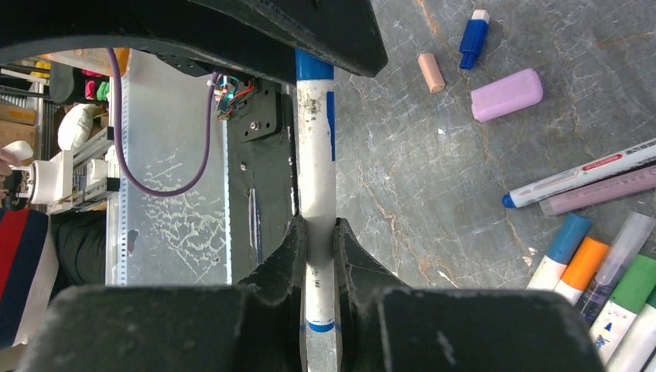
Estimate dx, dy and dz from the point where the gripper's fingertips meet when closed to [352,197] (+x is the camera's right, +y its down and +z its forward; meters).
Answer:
(0.026, -0.007, 0.165)

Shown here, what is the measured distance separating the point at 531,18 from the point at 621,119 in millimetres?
88

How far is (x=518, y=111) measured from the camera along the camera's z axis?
228 millimetres

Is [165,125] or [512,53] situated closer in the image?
[512,53]

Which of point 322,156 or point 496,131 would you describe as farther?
point 496,131

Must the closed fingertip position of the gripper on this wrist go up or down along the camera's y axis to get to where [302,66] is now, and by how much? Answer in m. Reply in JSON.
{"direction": "up", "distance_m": 0.062}

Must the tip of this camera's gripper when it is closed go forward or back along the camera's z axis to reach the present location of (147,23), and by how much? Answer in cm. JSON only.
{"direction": "back", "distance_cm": 3.7}

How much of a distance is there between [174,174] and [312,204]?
0.470m

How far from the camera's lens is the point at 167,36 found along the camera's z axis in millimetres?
116

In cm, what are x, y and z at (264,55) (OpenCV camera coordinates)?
(-2.6, -5.5, 14.1)

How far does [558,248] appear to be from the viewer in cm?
20.1

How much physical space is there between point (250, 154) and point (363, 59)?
0.311 metres

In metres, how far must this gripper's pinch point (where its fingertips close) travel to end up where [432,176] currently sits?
0.147

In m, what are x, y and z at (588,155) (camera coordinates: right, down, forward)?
(0.160, -0.019, 0.203)

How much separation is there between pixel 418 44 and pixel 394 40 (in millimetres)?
25

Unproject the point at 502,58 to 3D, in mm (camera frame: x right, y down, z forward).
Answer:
(126, -92, 237)

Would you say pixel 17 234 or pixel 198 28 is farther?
pixel 17 234

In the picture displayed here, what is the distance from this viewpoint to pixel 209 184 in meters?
0.468

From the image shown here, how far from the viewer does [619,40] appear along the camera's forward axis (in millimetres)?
196

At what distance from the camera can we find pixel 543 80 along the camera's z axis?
8.67 inches

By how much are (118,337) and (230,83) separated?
0.446 metres

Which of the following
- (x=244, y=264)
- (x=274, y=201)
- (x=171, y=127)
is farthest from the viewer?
(x=171, y=127)

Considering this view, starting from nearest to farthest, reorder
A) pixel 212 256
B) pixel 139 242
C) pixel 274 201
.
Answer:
pixel 274 201 < pixel 212 256 < pixel 139 242

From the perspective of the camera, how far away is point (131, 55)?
689mm

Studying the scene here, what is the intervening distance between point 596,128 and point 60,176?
1044 millimetres

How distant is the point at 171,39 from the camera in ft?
0.385

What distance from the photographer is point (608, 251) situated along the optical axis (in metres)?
0.188
